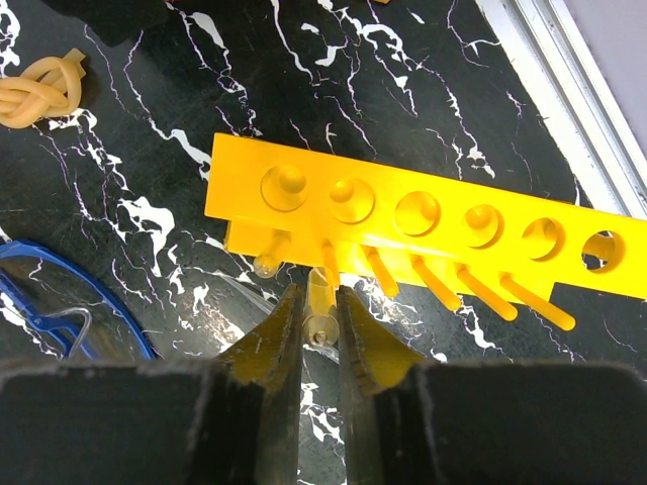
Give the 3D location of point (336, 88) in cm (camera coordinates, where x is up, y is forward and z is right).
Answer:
(10.4, 25.9, 0.6)

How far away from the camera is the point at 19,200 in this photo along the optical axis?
10.47 inches

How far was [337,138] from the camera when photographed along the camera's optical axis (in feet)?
0.871

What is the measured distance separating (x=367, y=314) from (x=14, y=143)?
10.87 inches

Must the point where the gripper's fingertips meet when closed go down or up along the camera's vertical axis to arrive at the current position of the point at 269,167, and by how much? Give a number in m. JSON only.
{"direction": "up", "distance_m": 0.055}

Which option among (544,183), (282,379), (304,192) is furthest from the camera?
(544,183)

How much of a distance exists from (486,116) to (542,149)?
0.152 feet

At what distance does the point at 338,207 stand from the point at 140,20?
185mm

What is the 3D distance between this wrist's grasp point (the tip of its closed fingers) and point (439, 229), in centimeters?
7.2

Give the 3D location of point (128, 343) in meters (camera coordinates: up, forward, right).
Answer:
(-0.071, 0.290, -0.147)

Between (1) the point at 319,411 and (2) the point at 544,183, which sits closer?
(2) the point at 544,183

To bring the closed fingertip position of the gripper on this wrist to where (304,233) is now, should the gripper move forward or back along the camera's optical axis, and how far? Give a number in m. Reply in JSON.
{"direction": "forward", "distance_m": 0.033}

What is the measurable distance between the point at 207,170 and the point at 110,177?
0.066 meters

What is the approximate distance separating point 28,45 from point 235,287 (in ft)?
0.660

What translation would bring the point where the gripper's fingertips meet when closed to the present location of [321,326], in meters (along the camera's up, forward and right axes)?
(-0.007, -0.018, 0.000)

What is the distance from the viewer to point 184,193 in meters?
0.269

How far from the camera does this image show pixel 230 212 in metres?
0.180

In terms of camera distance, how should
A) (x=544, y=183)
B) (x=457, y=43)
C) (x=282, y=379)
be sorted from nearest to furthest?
(x=282, y=379), (x=457, y=43), (x=544, y=183)

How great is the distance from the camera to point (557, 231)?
196 mm

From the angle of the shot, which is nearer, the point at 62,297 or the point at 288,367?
the point at 288,367

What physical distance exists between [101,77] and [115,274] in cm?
13.2

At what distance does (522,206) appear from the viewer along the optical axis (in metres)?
0.187

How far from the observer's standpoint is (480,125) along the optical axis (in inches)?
10.52

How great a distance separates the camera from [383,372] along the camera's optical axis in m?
0.072

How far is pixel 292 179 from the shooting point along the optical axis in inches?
7.08

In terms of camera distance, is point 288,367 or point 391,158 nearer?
point 288,367

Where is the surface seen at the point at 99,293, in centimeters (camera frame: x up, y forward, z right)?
(-3.3, 27.6, -16.0)
